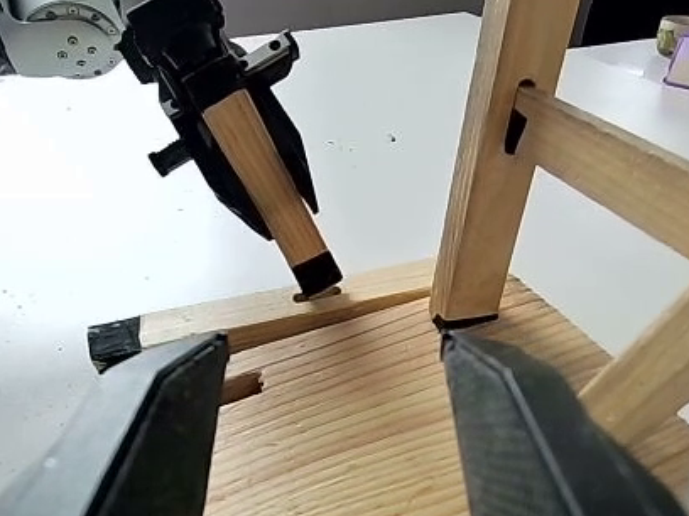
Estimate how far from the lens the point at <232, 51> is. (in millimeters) 275
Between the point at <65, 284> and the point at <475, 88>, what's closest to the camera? point at <475, 88>
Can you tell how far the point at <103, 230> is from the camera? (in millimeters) 397
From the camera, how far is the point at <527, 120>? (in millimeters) 218
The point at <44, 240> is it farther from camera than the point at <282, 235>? Yes.
